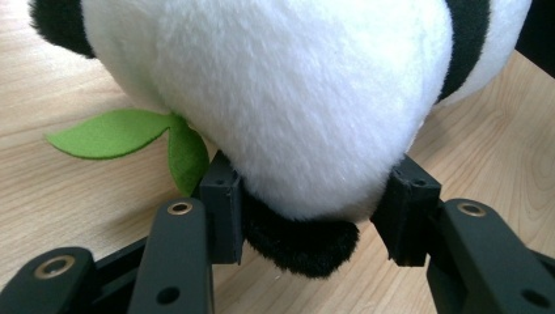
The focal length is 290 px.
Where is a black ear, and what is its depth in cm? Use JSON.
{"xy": [309, 246], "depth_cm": 7.8}
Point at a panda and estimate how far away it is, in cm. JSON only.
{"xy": [306, 81], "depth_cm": 8.0}
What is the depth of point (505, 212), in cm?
20.2
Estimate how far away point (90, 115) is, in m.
0.137
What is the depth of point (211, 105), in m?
0.089
